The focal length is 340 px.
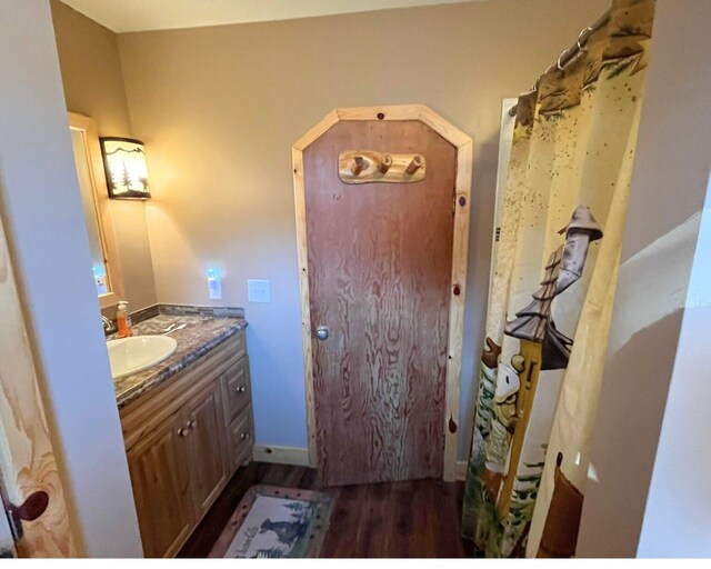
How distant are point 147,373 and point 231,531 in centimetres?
97

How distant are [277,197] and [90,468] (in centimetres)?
139

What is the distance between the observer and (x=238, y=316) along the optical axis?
201cm

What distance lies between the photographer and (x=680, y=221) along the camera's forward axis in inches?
16.5

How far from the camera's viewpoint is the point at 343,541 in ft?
5.35

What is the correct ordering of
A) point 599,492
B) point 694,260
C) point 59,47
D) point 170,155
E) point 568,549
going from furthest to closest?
point 170,155, point 59,47, point 568,549, point 599,492, point 694,260

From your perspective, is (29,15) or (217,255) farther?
(217,255)

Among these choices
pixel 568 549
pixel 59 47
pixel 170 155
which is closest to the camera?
pixel 568 549

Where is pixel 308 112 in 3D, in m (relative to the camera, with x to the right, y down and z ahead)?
(-0.24, -0.86, 1.71)

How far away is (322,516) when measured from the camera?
1.78 m

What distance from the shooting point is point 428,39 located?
1.58 meters

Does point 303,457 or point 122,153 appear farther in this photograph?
point 303,457

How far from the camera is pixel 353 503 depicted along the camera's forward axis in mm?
1865

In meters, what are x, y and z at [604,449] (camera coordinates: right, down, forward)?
(0.41, 0.27, 0.56)

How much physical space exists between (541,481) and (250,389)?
5.43 ft

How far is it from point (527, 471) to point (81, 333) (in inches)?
47.3

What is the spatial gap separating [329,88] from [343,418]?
1.76m

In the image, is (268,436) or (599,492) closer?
(599,492)

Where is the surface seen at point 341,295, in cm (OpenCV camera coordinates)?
(-7, 6, 181)

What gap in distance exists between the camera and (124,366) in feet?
5.31

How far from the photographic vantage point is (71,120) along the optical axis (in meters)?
1.51

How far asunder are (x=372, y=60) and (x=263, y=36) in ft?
1.81

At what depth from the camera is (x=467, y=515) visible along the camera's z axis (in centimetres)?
156
